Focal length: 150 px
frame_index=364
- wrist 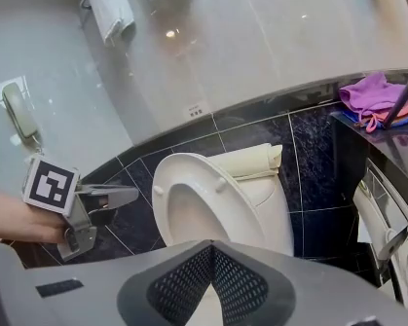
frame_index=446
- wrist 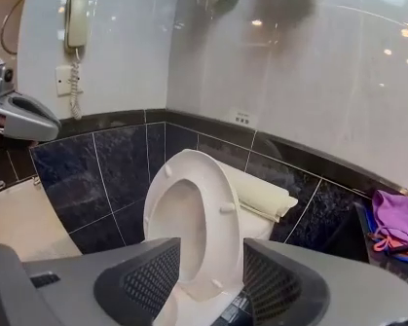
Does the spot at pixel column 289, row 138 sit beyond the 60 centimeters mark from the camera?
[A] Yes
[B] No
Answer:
[B]
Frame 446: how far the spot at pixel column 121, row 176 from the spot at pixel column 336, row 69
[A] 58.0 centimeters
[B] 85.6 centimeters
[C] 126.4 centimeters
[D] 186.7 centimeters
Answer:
[B]
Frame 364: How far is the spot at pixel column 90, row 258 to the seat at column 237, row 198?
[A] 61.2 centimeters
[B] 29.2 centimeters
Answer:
[A]
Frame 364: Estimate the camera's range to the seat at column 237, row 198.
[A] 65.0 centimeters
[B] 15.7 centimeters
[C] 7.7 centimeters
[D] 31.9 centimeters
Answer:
[D]
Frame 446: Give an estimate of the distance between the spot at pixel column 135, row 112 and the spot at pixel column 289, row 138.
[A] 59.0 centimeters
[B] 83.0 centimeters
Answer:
[A]
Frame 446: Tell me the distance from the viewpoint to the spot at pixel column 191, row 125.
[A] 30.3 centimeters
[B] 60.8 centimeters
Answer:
[B]
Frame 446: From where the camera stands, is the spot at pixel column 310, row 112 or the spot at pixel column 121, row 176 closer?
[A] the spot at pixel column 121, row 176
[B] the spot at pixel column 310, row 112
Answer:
[B]
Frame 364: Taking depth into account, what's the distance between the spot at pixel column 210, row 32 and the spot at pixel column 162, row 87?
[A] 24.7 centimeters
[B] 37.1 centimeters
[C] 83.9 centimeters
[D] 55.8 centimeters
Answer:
[A]
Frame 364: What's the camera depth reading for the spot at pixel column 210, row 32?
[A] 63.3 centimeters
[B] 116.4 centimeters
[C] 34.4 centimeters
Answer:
[C]
